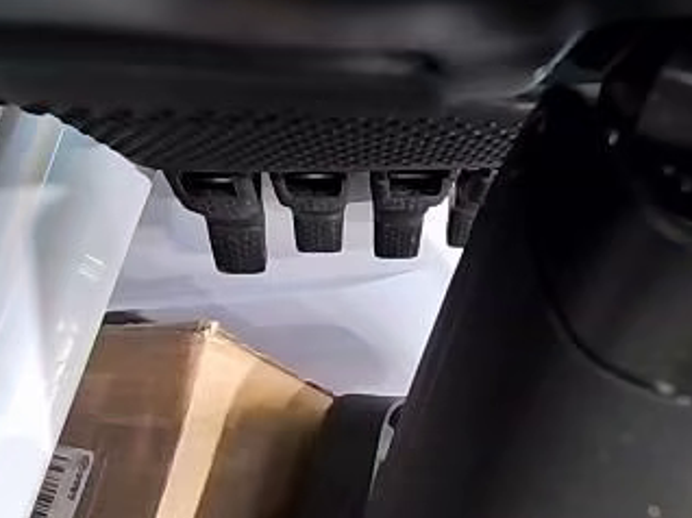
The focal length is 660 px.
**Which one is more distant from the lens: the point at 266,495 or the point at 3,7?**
point at 266,495

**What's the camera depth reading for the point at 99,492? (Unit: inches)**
8.4

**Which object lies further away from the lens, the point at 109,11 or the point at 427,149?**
point at 427,149

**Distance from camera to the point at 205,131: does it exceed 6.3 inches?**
no

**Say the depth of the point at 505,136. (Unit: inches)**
3.1

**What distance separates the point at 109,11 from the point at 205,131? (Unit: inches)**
1.2

